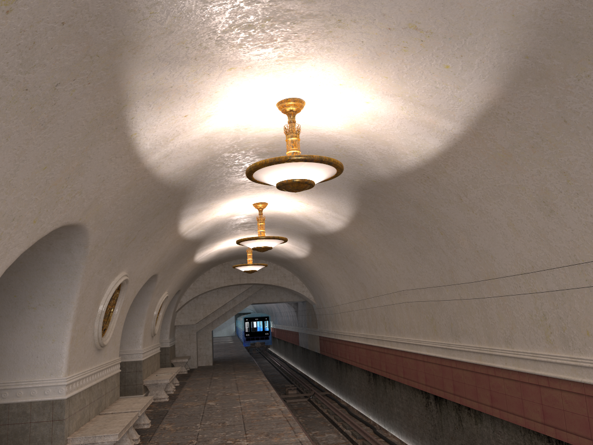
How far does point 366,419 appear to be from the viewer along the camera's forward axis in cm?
1367

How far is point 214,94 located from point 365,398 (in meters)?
11.4

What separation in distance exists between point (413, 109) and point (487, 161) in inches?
37.4

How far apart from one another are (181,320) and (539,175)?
1668cm

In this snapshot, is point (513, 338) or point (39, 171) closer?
point (39, 171)

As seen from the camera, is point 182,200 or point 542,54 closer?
point 542,54

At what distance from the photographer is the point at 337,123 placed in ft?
19.4

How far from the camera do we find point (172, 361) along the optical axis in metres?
18.2

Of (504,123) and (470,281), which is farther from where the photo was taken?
(470,281)

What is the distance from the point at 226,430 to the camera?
8.51 m

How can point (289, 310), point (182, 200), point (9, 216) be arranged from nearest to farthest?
point (9, 216) → point (182, 200) → point (289, 310)

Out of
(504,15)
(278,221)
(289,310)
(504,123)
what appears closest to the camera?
(504,15)

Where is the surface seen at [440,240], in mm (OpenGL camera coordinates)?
(2098, -258, -7488)

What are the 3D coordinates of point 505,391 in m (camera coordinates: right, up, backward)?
(2.75, -2.23, -6.78)

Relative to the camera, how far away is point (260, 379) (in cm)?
1517

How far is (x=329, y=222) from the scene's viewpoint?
10595 millimetres

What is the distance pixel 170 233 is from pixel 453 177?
5307 mm

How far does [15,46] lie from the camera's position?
8.84ft

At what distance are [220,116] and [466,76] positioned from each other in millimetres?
2436

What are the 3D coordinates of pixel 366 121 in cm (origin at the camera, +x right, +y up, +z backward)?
(78, 112, -572)

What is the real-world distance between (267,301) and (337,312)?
5.99 m

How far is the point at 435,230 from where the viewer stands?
24.4 ft

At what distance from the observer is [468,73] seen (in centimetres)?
429
